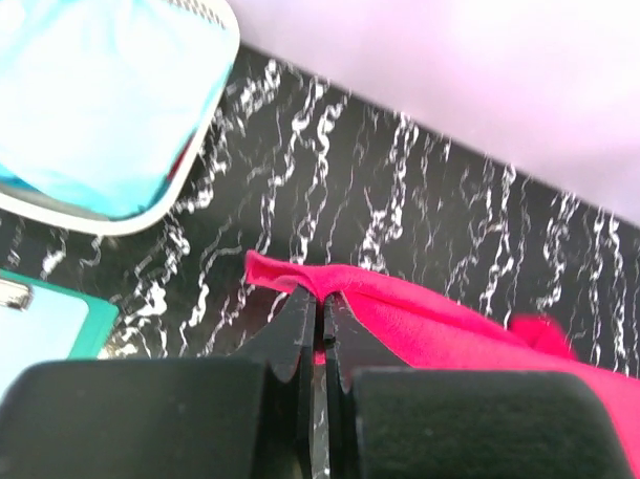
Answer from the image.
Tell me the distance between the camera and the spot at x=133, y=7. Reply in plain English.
The depth of the spot at x=133, y=7 is 460 mm.
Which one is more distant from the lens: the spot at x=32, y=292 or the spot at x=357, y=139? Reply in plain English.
Between the spot at x=32, y=292 and the spot at x=357, y=139, the object deeper in the scene is the spot at x=357, y=139.
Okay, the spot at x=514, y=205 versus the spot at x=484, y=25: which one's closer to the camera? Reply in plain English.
Comparing the spot at x=514, y=205 with the spot at x=484, y=25, the nearer to the camera is the spot at x=484, y=25.
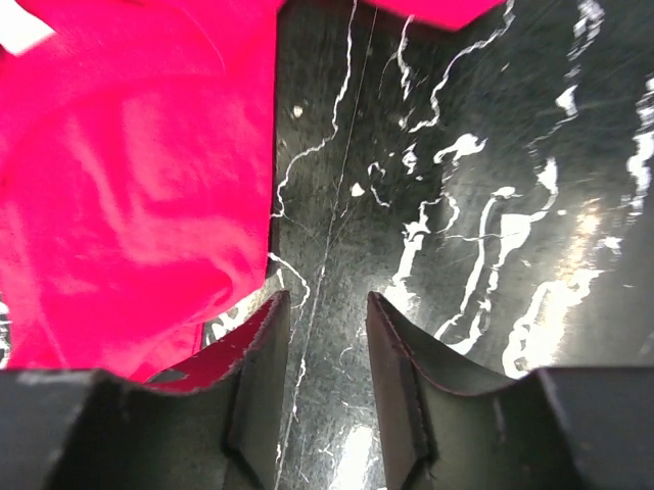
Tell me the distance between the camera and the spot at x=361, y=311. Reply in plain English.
The depth of the spot at x=361, y=311 is 222 mm.
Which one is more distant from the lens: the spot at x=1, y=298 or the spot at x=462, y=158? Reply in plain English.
Between the spot at x=1, y=298 and the spot at x=462, y=158, the object deeper in the scene is the spot at x=1, y=298.
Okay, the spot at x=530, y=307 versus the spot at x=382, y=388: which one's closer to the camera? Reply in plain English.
Comparing the spot at x=530, y=307 with the spot at x=382, y=388, the nearer to the camera is the spot at x=382, y=388.
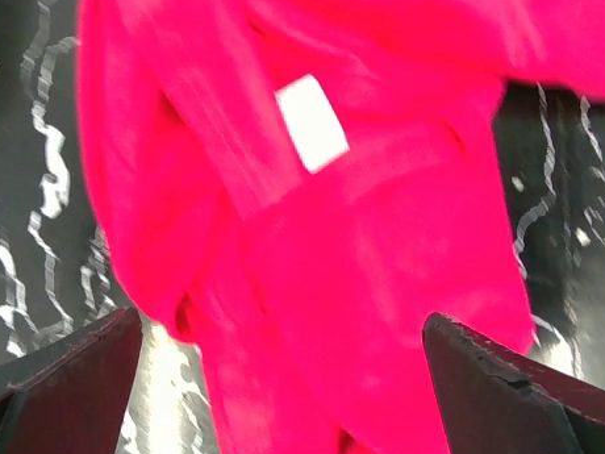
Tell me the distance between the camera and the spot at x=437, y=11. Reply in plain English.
The depth of the spot at x=437, y=11 is 266 mm.
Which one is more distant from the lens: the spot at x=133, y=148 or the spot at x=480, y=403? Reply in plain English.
Between the spot at x=133, y=148 and the spot at x=480, y=403, the object deeper in the scene is the spot at x=133, y=148.
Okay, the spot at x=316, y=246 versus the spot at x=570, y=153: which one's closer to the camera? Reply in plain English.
Comparing the spot at x=316, y=246 with the spot at x=570, y=153, the nearer to the camera is the spot at x=316, y=246.
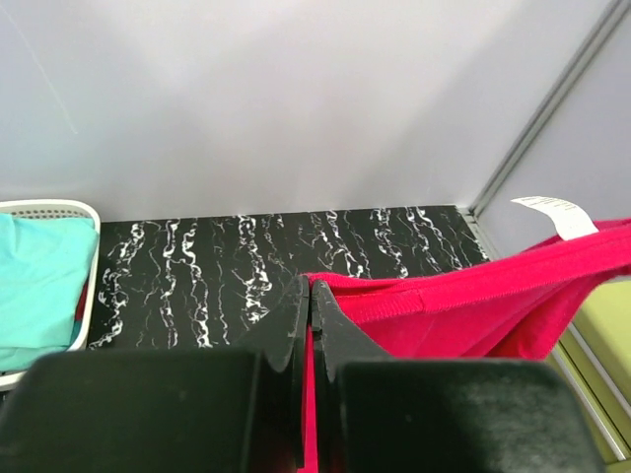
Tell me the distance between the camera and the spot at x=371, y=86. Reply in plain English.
The depth of the spot at x=371, y=86 is 723 mm.
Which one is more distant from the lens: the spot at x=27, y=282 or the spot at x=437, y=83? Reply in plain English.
Between the spot at x=27, y=282 and the spot at x=437, y=83, the object deeper in the scene is the spot at x=437, y=83.
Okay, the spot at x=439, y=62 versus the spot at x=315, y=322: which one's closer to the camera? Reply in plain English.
Comparing the spot at x=439, y=62 with the spot at x=315, y=322, the nearer to the camera is the spot at x=315, y=322.
